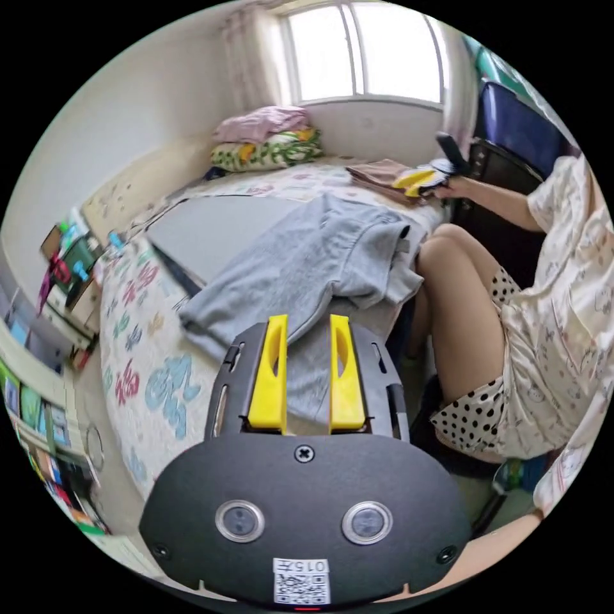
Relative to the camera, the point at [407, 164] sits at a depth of 36.7 inches.
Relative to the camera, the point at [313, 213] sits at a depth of 25.5 inches.
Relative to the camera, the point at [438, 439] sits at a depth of 15.8 inches.
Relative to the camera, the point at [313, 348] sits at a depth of 14.4 inches.
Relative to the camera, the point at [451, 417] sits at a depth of 13.9 inches.
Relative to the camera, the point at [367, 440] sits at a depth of 2.0 inches.
